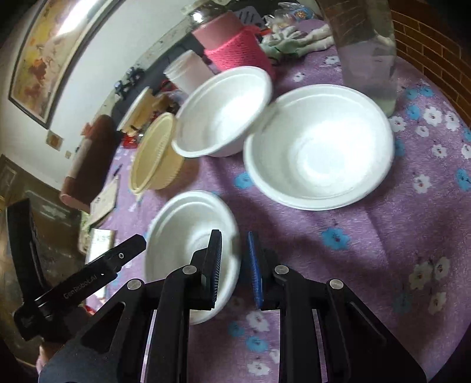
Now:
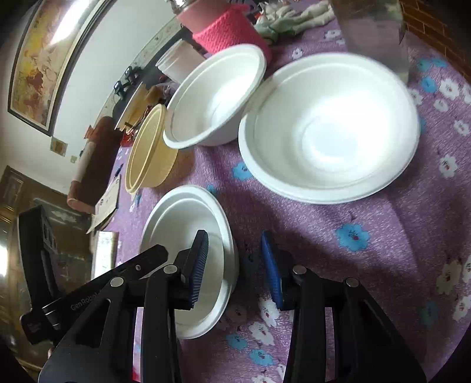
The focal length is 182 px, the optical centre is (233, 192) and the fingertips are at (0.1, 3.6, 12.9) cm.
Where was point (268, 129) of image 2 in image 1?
[269, 146]
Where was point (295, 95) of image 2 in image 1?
[295, 119]
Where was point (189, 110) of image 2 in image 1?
[197, 122]
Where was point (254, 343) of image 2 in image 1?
[250, 331]
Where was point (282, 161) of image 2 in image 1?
[280, 174]
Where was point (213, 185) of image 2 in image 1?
[217, 192]
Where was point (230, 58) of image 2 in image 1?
[238, 76]
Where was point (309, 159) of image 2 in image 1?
[302, 173]
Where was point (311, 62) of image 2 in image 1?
[310, 91]
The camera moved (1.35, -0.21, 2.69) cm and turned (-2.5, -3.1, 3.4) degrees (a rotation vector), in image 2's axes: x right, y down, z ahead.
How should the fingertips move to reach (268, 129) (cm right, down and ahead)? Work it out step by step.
Same point in image 1: (269, 146)
Lens distortion: small
With the camera's turn undone = (269, 146) rotated by (2.5, 3.1, -3.4) degrees = (277, 134)
Parallax in x = 277 − 268 = 9 px, too small to triangulate
Depth ≈ 14.1 cm
Right of the camera ≈ 2.8 cm
Down from the camera ≈ -5.2 cm
From the fingertips = (right, down, depth) − fingertips = (2.8, -5.2, 14.1) − (0.1, 3.6, 12.9) = (2.7, -8.8, 1.2) cm
Between the fingers? no
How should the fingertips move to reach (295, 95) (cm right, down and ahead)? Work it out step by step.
Same point in image 1: (295, 119)
Lens distortion: too large to triangulate
Depth ≈ 14.1 cm
Right of the camera ≈ 5.6 cm
Down from the camera ≈ -8.8 cm
From the fingertips = (right, down, depth) − fingertips = (5.6, -8.8, 14.1) − (0.1, 3.6, 12.9) = (5.5, -12.4, 1.2) cm
Between the fingers? no
